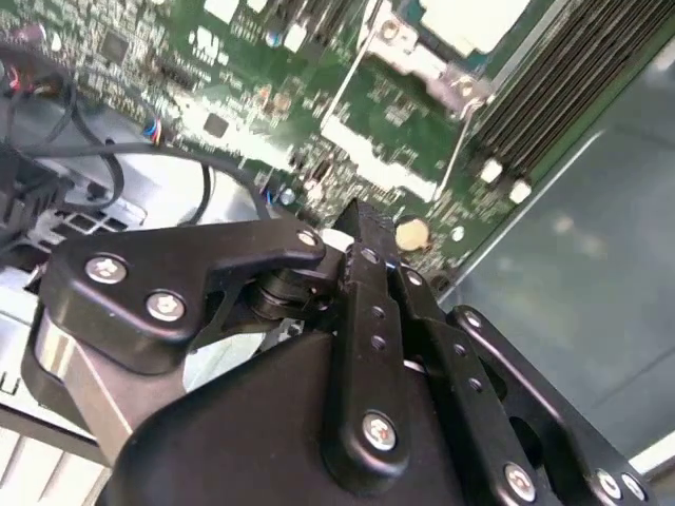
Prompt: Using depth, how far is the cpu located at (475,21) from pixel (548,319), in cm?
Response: 13.8 centimeters

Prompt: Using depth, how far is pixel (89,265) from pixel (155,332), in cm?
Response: 1.7 centimeters

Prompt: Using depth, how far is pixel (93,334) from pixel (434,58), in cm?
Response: 19.1 centimeters

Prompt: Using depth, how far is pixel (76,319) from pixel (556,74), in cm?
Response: 22.7 centimeters

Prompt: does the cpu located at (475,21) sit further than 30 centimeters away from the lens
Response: no

